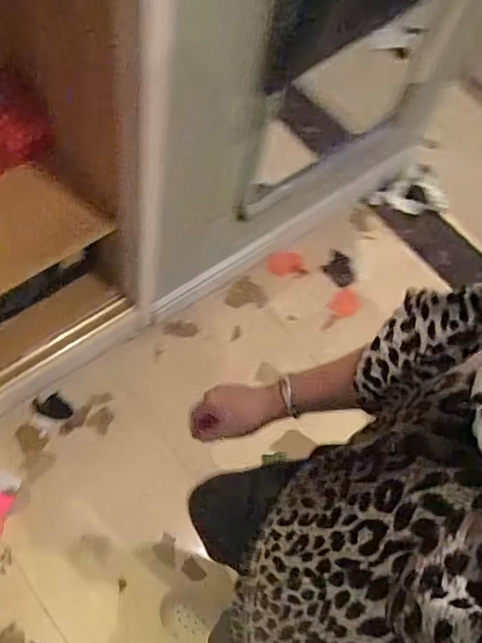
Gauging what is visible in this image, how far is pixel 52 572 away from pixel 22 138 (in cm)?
106.4

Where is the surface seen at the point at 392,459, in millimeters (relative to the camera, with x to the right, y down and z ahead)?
(79, 76, 288)

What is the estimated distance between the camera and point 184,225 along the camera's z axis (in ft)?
5.647

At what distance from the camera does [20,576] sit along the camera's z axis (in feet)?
3.769

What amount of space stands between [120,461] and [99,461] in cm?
6.5

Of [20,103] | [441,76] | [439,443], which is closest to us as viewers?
[439,443]

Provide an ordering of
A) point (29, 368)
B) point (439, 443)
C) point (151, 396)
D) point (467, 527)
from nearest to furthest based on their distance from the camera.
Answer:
1. point (467, 527)
2. point (439, 443)
3. point (29, 368)
4. point (151, 396)

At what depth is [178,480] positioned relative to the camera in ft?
4.705

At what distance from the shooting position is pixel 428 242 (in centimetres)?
198.2

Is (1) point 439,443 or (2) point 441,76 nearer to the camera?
(1) point 439,443

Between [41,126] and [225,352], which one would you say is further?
[225,352]

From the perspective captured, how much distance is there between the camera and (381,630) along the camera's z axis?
0.215 m

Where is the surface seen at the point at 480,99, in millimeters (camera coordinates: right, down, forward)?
(791, -708, 2309)

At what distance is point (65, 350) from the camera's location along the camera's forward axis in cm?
144.7

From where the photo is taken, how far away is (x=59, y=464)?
4.374ft

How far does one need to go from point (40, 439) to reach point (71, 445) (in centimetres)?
9.1

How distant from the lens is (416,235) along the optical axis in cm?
198.6

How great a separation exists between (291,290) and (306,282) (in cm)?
5.9

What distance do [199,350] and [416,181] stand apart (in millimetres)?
977

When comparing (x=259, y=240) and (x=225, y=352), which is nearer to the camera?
(x=225, y=352)

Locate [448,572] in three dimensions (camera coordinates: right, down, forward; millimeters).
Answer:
(81, 99, 203)

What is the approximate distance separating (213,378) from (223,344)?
112mm

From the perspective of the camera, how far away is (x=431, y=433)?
272 millimetres
